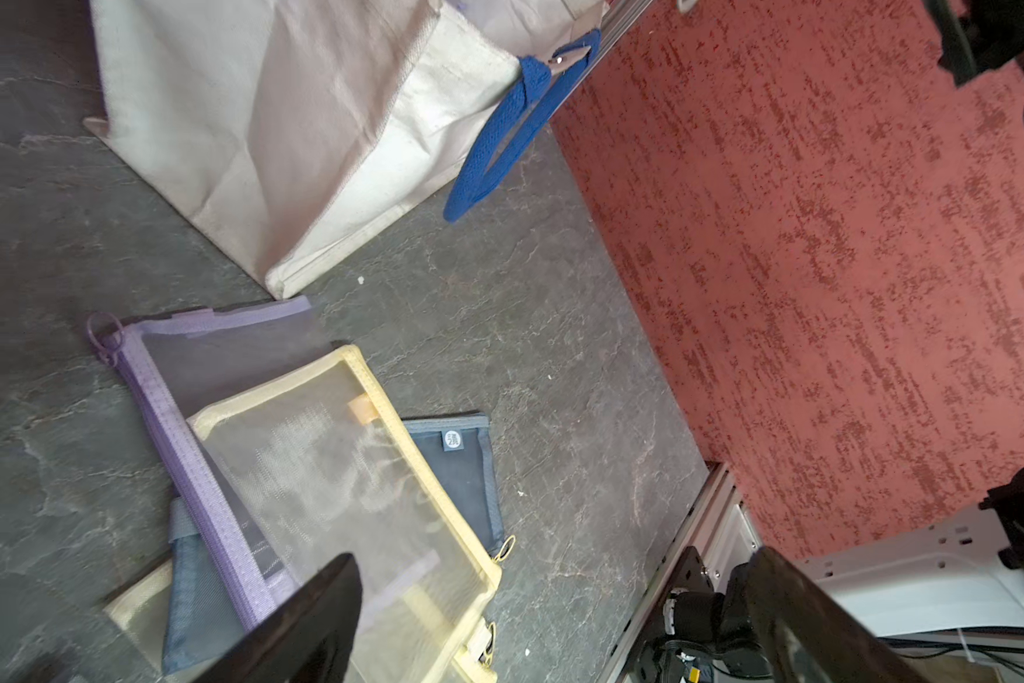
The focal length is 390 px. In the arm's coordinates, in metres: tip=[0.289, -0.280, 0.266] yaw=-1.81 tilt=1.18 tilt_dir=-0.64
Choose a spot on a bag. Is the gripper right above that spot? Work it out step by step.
Bag: pixel (293, 114)
Going straight down, the gripper lands at: (286, 589)
Error right in the image: about -0.096 m
Error up in the image: about 0.220 m
Image right, in the arm's axes = (cos(yaw), sin(yaw)) = (cos(-1.81), sin(-1.81)) = (-0.237, -0.972)
Image up, in the arm's axes = (-sin(yaw), cos(yaw)) = (0.972, -0.237)
Move = error right * image right + error up * image up = -0.096 * (-0.237, -0.972) + 0.220 * (0.972, -0.237) = (0.237, 0.041) m
New position = tip + move = (0.289, -0.280) + (0.237, 0.041) = (0.526, -0.239) m
Distance to move = sqrt(0.237^2 + 0.041^2) = 0.241 m
Lined up (within 0.02 m)? 0.241 >= 0.02, so no
